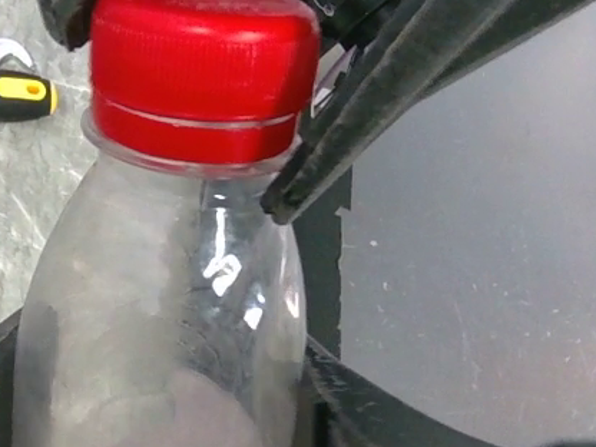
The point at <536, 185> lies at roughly 63.0cm from the camera.
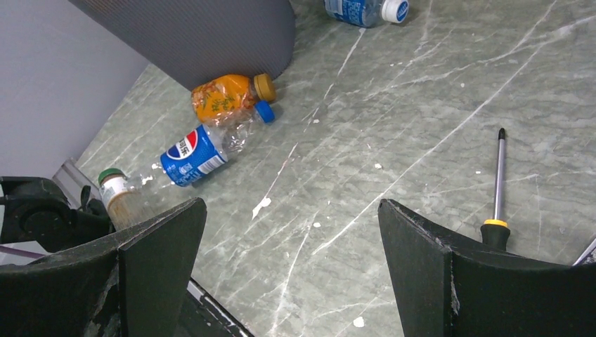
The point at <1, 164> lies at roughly 58.7cm from the camera.
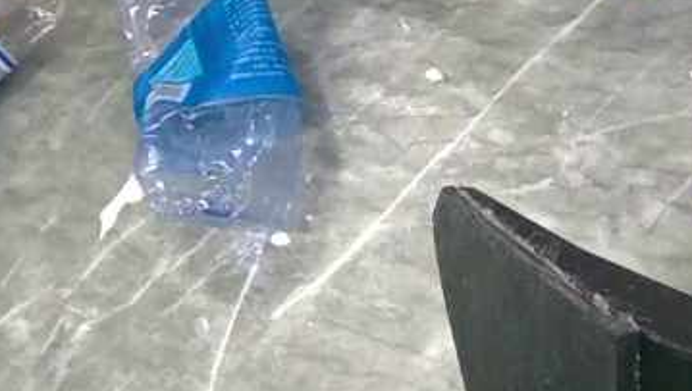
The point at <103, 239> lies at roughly 38.1cm from the camera.
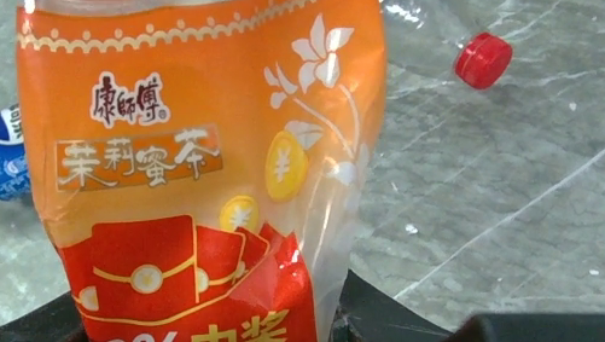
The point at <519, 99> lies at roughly 35.2cm from the camera.
